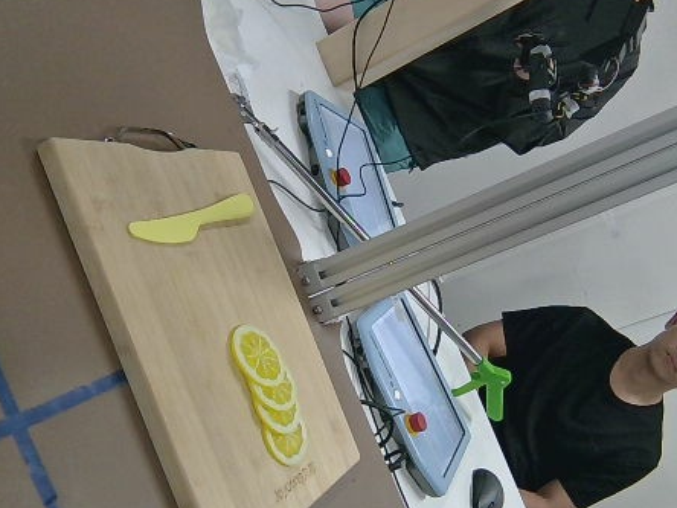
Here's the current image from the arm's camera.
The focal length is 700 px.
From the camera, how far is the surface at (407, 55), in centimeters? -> 135
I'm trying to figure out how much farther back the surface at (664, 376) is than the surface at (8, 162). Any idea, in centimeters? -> 107
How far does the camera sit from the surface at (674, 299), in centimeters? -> 238
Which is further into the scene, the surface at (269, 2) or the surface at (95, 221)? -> surface at (269, 2)
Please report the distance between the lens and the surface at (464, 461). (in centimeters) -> 123
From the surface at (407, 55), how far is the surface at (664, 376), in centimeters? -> 92
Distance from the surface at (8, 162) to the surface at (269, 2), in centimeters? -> 87
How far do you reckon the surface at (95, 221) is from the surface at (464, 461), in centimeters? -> 91
